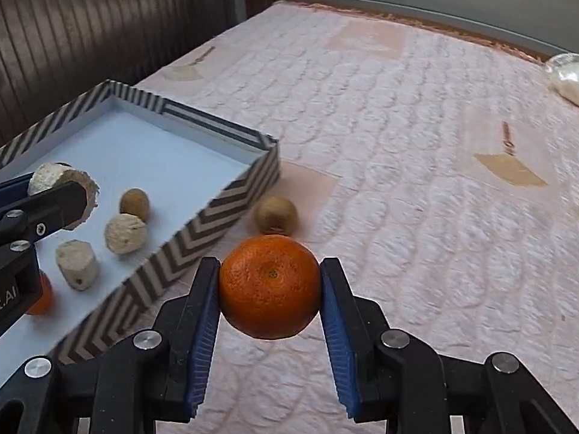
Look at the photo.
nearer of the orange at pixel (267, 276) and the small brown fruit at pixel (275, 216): The orange
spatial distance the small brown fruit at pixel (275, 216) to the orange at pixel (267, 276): 0.13 m
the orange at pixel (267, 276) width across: 0.03 m
